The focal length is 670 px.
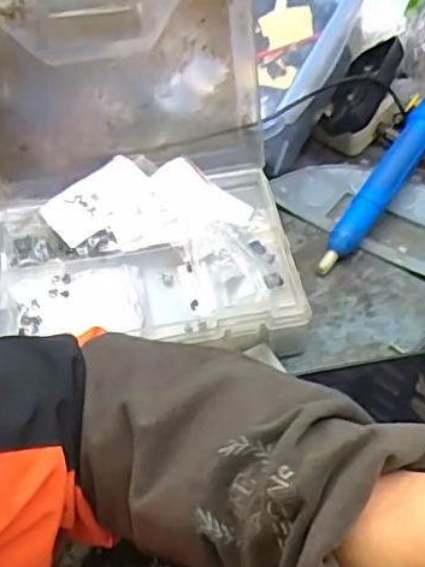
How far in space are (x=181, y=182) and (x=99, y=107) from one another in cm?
9.0

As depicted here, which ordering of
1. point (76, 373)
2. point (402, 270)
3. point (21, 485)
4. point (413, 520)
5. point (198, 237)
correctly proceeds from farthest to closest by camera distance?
point (402, 270), point (198, 237), point (76, 373), point (21, 485), point (413, 520)

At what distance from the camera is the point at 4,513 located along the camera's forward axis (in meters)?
0.33

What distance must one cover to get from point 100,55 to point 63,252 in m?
0.15

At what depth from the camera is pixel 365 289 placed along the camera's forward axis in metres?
0.56

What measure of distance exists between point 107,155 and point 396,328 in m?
0.28

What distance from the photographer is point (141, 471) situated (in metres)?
0.32

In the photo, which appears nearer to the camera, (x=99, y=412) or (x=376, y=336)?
(x=99, y=412)

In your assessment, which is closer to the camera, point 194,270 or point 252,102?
point 194,270

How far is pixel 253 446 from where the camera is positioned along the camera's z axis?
280 millimetres

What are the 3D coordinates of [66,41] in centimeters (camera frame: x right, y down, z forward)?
(-10.8, -17.9, 51.9)

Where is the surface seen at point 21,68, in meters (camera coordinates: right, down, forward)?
(-0.146, -0.164, 0.532)

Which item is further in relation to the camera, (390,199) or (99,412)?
(390,199)

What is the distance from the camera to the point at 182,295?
1.702 ft

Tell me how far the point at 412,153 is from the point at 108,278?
0.30 metres

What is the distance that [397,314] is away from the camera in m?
0.54

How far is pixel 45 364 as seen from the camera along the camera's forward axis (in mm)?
370

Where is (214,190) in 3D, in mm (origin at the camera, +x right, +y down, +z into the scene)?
(2, -75, 558)

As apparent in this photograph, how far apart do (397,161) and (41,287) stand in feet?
1.07

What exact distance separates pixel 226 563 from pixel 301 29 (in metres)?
0.55

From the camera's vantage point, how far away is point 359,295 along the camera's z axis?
22.01 inches

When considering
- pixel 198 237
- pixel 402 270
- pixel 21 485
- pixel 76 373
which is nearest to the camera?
pixel 21 485

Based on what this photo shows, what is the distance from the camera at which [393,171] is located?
59.9 centimetres
